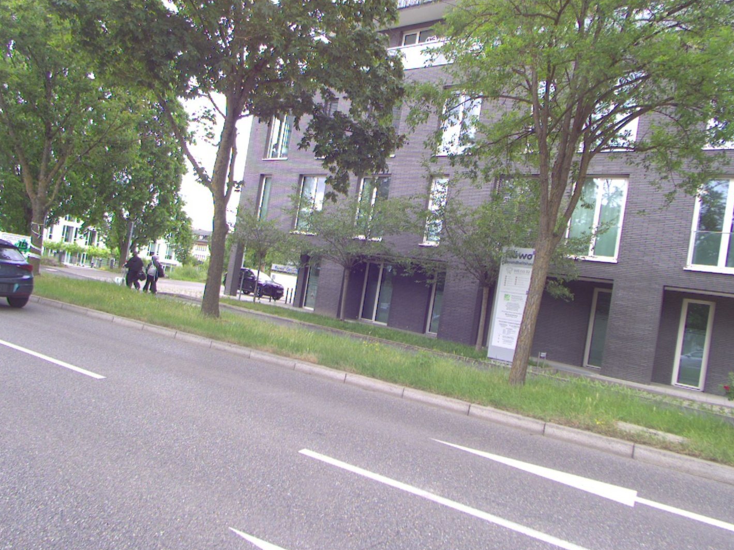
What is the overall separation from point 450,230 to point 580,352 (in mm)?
6305

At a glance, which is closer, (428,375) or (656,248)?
(428,375)

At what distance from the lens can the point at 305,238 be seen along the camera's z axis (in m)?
20.6

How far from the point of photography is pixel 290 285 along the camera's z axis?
1439 inches

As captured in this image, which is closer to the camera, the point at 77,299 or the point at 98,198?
the point at 77,299

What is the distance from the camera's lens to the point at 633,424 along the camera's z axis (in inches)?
286

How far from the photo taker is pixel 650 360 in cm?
1525

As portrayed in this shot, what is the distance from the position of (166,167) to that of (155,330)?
90.6 feet

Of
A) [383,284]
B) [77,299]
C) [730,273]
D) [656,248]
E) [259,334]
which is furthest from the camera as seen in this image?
[383,284]

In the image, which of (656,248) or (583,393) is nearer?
(583,393)

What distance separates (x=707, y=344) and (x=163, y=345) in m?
15.8

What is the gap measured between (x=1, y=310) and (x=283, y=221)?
48.5ft

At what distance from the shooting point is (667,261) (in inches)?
602

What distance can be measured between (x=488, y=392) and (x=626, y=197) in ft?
38.5

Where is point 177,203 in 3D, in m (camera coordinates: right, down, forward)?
(-14.17, -5.15, 37.90)

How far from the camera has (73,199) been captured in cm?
3047

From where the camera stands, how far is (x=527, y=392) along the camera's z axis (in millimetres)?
7789

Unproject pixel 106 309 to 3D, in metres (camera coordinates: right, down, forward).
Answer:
(-6.02, 0.76, 11.65)

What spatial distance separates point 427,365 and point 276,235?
12765 millimetres

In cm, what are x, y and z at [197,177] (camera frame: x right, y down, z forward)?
(-400, -222, 1204)

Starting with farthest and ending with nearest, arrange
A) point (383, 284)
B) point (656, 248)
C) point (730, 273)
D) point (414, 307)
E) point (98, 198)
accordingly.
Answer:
point (98, 198), point (383, 284), point (414, 307), point (656, 248), point (730, 273)

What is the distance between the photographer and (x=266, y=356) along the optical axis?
28.7 feet

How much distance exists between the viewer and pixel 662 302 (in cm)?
1534
